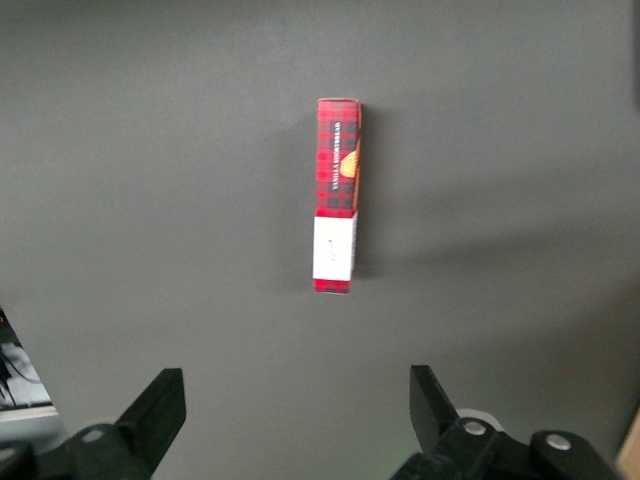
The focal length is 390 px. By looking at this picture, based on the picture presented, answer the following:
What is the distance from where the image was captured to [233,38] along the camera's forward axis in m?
0.466

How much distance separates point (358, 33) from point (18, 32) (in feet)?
1.425

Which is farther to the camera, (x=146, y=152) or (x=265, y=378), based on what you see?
(x=265, y=378)

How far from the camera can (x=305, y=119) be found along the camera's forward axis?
485 mm

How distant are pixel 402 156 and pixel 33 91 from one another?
49.8 cm

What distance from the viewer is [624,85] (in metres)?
0.427

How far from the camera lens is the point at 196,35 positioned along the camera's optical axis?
470 millimetres

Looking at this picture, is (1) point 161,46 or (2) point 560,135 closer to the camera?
(2) point 560,135

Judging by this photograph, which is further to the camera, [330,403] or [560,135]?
[330,403]

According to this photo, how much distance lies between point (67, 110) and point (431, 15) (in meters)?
0.481

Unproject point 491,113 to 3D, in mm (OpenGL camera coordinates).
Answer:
(199, 155, -454)

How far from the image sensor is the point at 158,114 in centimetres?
50.6

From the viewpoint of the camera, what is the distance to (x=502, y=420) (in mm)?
581

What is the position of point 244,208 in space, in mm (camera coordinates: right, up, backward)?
(-108, 50, -533)

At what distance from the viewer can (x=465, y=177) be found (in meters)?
0.481

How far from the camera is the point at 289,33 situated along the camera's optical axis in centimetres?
45.6

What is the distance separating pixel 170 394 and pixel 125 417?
21 millimetres

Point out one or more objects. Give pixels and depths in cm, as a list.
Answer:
- cookie box (336,195): 41.1 cm
